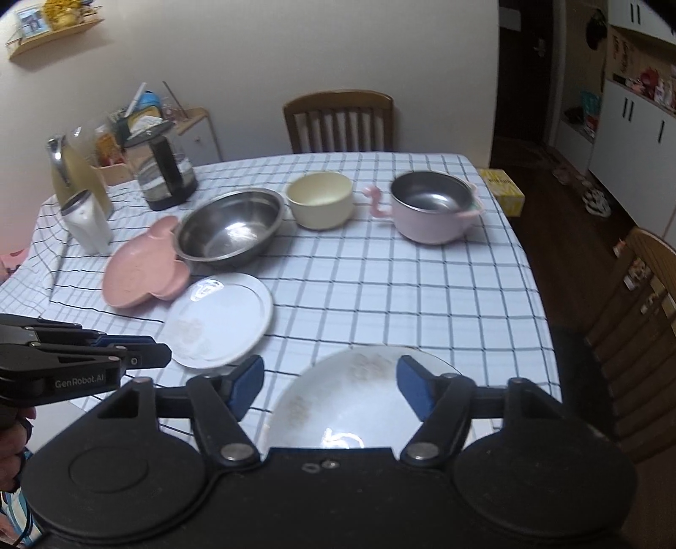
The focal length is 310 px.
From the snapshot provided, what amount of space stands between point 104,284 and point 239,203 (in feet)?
0.955

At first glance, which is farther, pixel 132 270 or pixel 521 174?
pixel 521 174

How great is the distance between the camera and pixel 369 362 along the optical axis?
0.313 metres

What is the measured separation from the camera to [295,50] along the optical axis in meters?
1.011

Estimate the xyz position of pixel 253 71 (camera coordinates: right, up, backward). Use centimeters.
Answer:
(-33.7, 93.2, -108.8)

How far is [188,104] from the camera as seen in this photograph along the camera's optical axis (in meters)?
1.206

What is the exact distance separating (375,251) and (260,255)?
180 mm

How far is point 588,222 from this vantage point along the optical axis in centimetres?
160.3

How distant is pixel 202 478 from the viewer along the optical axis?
46 mm

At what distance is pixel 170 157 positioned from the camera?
54.0 centimetres

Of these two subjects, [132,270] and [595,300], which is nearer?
[132,270]

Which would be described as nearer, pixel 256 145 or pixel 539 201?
pixel 256 145

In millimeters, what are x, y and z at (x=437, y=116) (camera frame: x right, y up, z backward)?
(454, 742, -1158)

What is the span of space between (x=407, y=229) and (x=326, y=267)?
0.131 m

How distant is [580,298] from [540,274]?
26.3 centimetres

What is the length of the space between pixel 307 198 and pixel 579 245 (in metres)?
1.821

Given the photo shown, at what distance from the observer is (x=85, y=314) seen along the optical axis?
1.455ft

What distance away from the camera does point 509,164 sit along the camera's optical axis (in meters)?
2.177

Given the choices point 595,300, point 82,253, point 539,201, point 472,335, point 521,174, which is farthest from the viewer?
point 521,174

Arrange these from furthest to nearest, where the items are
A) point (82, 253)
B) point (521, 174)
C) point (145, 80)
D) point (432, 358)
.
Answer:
point (521, 174) → point (145, 80) → point (82, 253) → point (432, 358)

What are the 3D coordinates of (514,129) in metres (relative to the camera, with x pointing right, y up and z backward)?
(1.783, 1.552, -2.417)

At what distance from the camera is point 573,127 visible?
6.132 ft

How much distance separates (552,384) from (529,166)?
8.611ft
